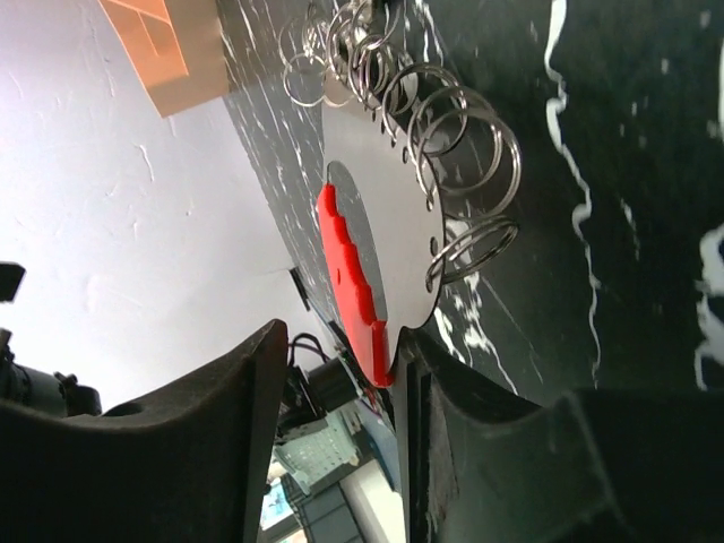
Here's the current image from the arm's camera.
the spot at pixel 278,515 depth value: 247.1 cm
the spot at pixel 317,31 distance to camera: 19.5 cm
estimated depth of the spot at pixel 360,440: 115.5 cm
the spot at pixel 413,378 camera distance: 10.7 cm
